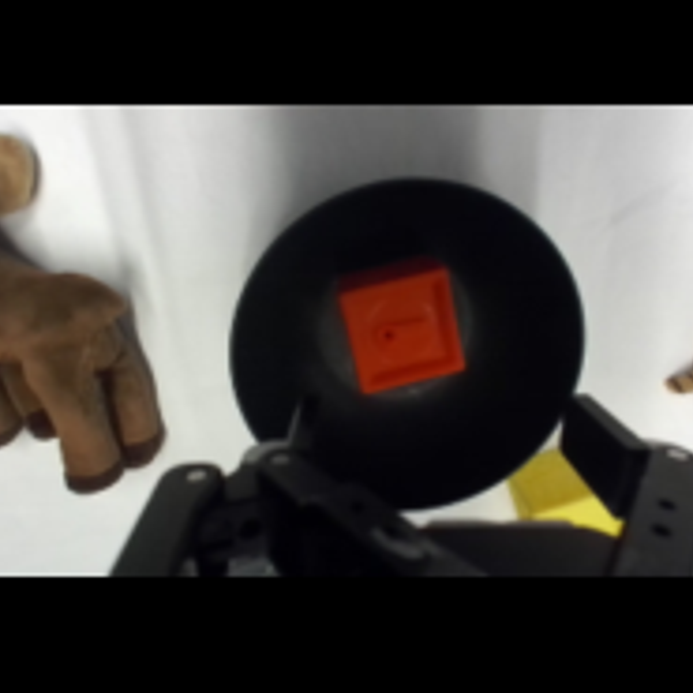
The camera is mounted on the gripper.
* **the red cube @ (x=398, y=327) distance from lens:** 0.229 m
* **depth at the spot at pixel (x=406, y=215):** 0.235 m
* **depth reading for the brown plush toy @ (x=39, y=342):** 0.231 m
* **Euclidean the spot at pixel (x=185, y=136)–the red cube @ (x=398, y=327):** 0.155 m
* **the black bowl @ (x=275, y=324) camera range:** 0.250 m
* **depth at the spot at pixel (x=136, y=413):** 0.276 m
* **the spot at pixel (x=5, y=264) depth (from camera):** 0.238 m
